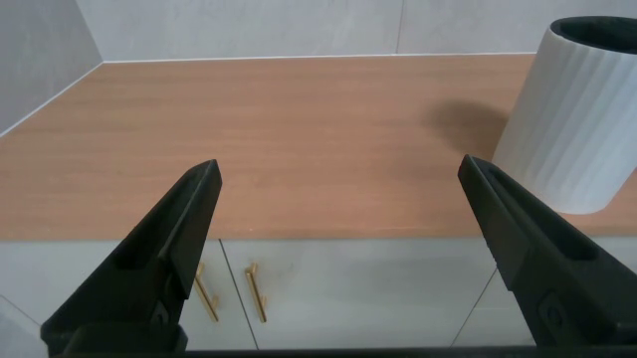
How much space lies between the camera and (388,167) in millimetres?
490

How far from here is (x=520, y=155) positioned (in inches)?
16.49

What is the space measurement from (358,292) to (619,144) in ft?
1.270

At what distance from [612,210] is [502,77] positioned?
0.439 m

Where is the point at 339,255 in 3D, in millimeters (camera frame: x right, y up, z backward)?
(30, -99, -440)

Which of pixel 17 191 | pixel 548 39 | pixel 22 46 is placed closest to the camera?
pixel 548 39

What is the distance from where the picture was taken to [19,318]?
56.5 centimetres

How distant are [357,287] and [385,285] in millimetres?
44

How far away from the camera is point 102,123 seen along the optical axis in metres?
0.607

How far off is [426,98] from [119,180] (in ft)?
1.902

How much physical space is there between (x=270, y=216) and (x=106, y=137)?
1.222ft

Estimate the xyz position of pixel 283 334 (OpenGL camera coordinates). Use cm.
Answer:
(-7.1, -31.0, -65.3)

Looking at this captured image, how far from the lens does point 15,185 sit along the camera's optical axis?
0.477 meters

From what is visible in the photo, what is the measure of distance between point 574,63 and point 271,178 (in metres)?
0.385

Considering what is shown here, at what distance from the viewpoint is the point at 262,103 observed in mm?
656

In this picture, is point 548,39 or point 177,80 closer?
point 548,39

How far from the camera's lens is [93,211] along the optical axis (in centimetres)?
43.2

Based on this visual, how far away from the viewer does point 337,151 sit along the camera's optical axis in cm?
52.3

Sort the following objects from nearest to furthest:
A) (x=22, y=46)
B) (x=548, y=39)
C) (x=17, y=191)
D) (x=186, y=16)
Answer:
1. (x=548, y=39)
2. (x=17, y=191)
3. (x=22, y=46)
4. (x=186, y=16)

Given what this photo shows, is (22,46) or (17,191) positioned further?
(22,46)

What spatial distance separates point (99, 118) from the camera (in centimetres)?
62.4

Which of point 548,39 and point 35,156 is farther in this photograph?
point 35,156

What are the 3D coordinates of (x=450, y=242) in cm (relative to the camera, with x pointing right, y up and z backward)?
(17.5, -7.9, -42.5)
